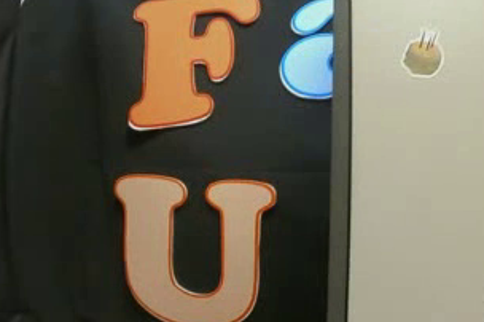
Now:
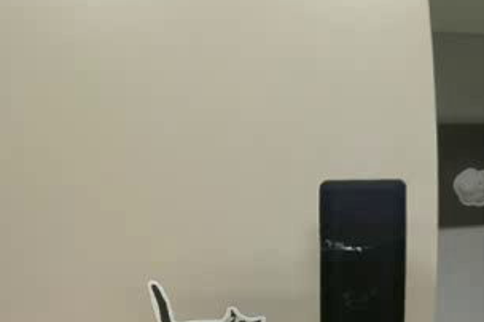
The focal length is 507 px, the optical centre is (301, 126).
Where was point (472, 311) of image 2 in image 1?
out of view
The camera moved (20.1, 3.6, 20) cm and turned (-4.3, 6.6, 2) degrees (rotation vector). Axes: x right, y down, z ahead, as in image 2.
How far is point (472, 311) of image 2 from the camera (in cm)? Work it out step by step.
In image 1: out of view, so can't triangulate
Estimated depth ≈ 48.5 cm
